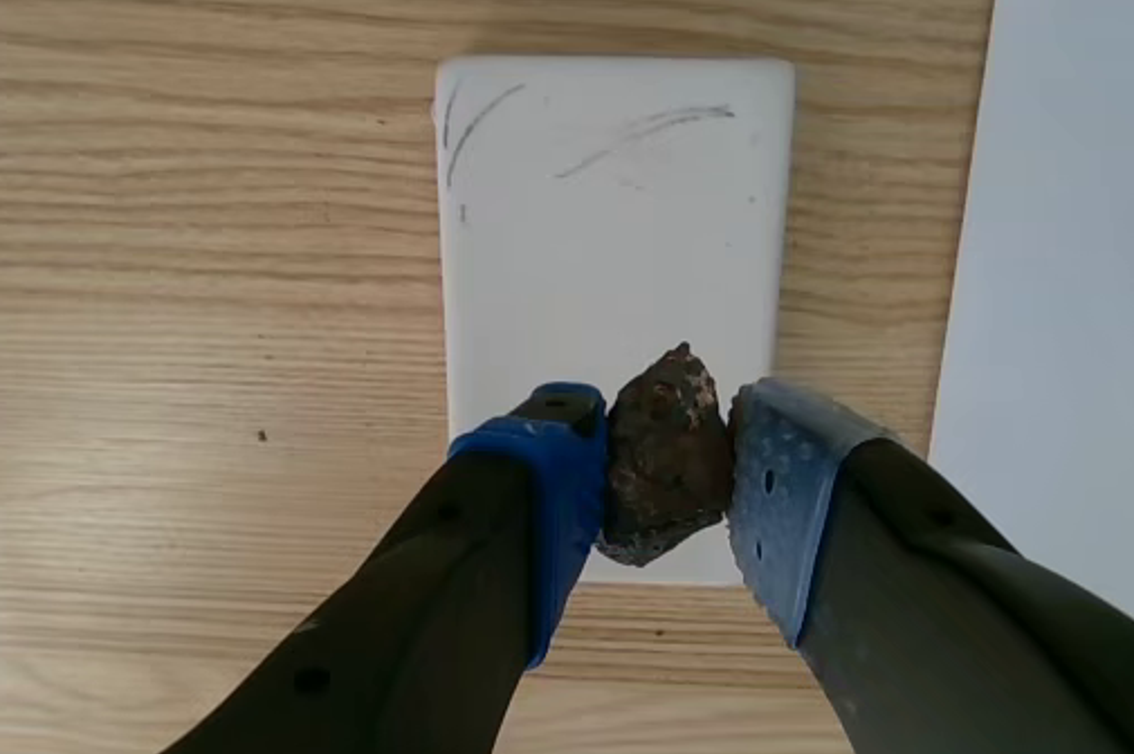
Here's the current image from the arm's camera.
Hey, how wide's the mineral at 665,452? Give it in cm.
1.9 centimetres
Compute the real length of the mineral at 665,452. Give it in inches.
1.3 inches
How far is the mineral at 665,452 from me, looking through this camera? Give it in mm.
132 millimetres
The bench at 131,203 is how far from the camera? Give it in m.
0.170 metres
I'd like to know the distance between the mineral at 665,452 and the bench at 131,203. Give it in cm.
11.7 centimetres
